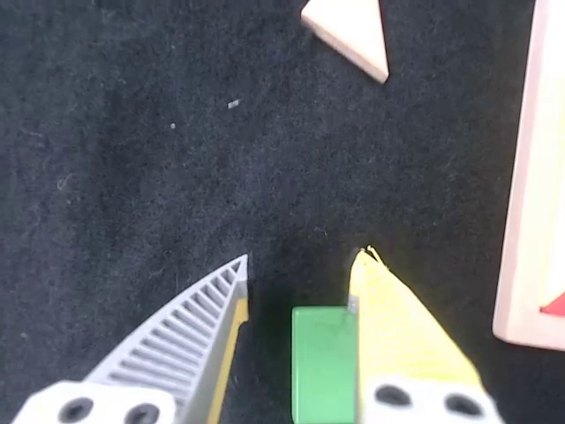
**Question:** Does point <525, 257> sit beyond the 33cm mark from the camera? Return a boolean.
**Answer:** False

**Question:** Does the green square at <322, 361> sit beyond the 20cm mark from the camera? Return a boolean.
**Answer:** False

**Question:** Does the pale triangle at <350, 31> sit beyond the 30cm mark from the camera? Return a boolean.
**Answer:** False

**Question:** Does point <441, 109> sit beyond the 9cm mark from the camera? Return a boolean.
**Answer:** True

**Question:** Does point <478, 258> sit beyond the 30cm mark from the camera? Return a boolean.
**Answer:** False

